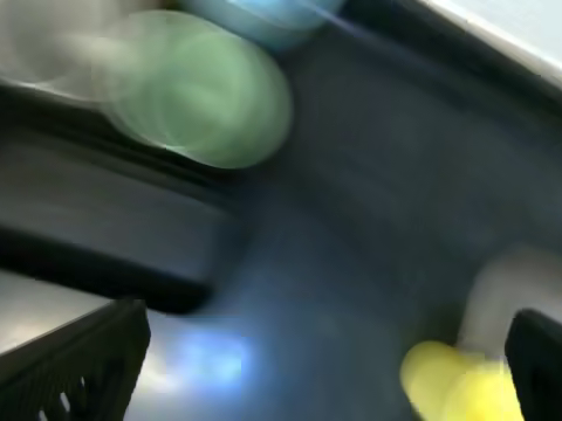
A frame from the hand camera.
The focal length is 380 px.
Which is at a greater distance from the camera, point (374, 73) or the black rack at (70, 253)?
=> point (374, 73)
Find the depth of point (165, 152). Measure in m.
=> about 0.284 m
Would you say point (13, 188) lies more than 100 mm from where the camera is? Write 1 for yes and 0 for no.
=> 1
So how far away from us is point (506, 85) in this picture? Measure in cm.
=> about 34.4 cm
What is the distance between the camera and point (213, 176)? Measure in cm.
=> about 29.8 cm
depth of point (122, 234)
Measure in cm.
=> about 28.0 cm
